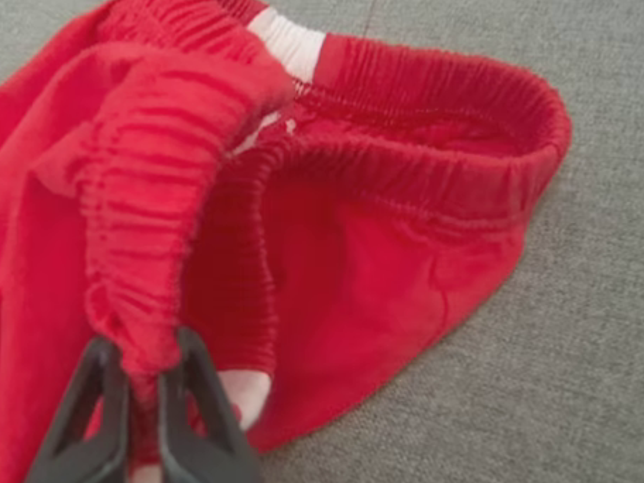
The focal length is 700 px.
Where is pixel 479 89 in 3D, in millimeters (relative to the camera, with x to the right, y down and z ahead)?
(36, -35, 180)

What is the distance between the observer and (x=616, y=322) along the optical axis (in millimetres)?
156

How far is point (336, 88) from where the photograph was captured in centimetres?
17.7

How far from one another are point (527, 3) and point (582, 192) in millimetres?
84

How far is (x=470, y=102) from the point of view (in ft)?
0.596

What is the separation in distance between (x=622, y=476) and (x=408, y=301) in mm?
52

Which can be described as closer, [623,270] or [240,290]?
[240,290]

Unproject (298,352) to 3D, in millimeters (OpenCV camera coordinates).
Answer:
(-5, 24, 151)

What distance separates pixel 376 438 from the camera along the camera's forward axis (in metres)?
0.145

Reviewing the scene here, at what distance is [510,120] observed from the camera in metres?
0.181

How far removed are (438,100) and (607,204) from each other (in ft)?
0.148

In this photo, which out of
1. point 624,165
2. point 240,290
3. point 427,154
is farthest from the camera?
point 624,165

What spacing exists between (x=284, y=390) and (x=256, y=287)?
2.8cm

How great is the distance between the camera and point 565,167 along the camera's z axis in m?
0.187

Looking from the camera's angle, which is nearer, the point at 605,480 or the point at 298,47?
the point at 605,480

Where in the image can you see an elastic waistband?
[170, 181]

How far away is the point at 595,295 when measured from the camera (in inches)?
6.33

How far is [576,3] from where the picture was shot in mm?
235
